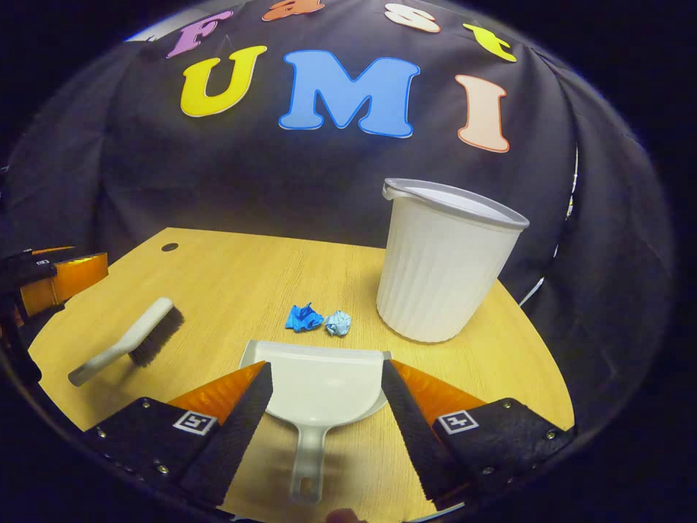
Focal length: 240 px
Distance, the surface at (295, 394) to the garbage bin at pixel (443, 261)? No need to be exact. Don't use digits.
two hundred thirty-eight millimetres
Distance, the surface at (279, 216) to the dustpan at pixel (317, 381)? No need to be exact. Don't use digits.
four hundred ninety-one millimetres
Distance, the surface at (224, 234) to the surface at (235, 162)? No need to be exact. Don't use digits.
two hundred forty-nine millimetres
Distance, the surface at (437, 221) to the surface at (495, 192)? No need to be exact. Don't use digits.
four hundred twenty millimetres
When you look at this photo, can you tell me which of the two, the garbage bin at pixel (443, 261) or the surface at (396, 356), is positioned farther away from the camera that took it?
the surface at (396, 356)
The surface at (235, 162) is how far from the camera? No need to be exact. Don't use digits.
five hundred fifteen millimetres
